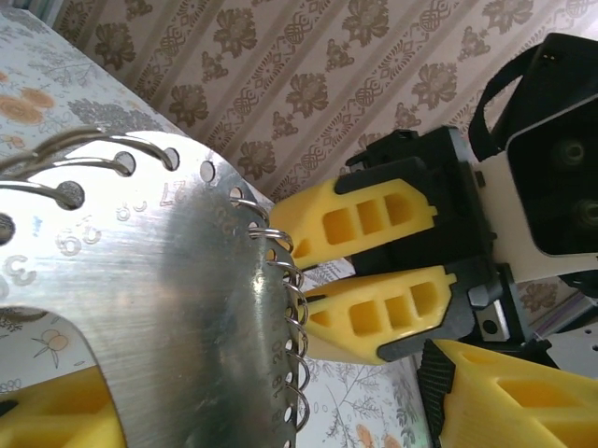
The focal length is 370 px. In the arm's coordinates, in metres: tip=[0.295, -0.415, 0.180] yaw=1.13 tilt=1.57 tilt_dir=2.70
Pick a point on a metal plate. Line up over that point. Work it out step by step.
Metal plate: pixel (154, 268)
Where the gripper would land: (300, 365)
Error right in the picture ≈ -0.045 m
Error up in the picture ≈ -0.018 m, after correcting for the viewing angle (in raw pixels, the point is above the landing spot)
Picture right, in the arm's axes = (cos(yaw), sin(yaw)) = (cos(1.13), sin(1.13)) = (0.427, 0.904)
Picture up, in the arm's axes = (-sin(yaw), cos(yaw)) = (-0.904, 0.427)
Move = error right · picture right + error up · picture up = -0.045 · (0.427, 0.904) + (-0.018) · (-0.904, 0.427) = (-0.003, -0.048) m
Target = tip + move = (0.295, -0.415) + (-0.003, -0.048) = (0.292, -0.463) m
Distance to move = √((-0.003)² + (-0.048)²) = 0.048 m
Already lined up (within 0.02 m)? 0.048 ≥ 0.02, so no
